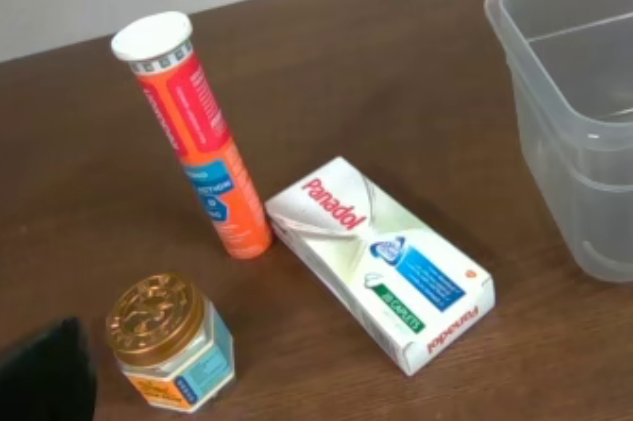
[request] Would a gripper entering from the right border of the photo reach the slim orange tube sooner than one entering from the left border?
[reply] No.
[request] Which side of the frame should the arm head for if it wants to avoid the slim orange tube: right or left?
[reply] Right.
